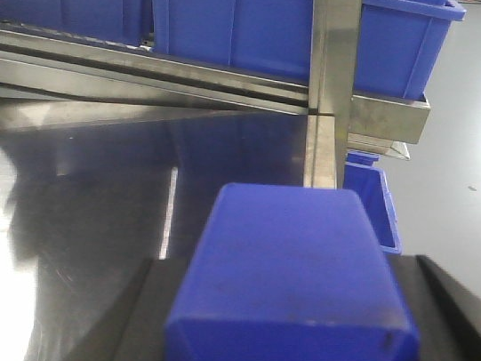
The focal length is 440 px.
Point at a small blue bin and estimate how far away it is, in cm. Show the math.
Location: (289, 306)
Edge pixels: (180, 289), (397, 289)
Apparent span = 397 - 180 = 217 px
Real span ≈ 3.8 cm
Distance from the camera = focal length * real span / apparent span = 440 * 3.8 / 217 = 7.7 cm
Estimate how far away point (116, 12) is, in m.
0.73
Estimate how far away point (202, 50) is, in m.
0.71
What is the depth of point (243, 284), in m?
0.08
